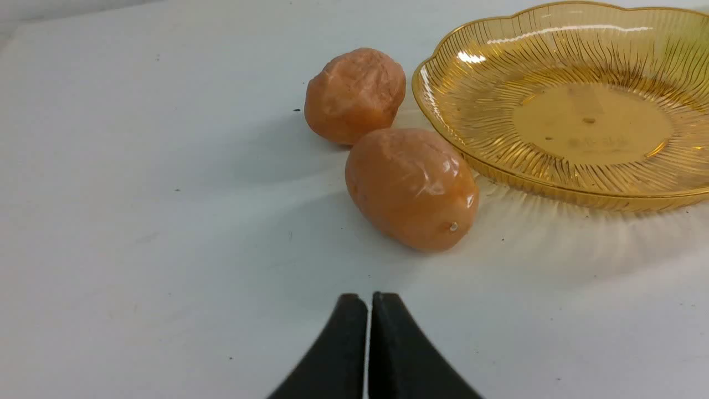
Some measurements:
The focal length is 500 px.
> How far does the point at (473, 246) lie from the point of view of this shot? Give it in centimetres.
28.2
> how far is it the point at (473, 246) to the point at (585, 73)
Give it in centimetres.
21.0
> At what distance from the camera does the point at (10, 179) appear? Give it in centimetres.
37.6
> What is the depth value of the point at (222, 225)? Give it in centimetres.
31.8
> Work out how far the point at (73, 377) is from the camera's viewpoint. Give it in centimetres.
24.4
> Along the viewing direction, how far away is the point at (655, 300)? Give it in centimetres.
24.4
> Estimate the camera's range to the point at (585, 73). Give it in centimetres.
40.1
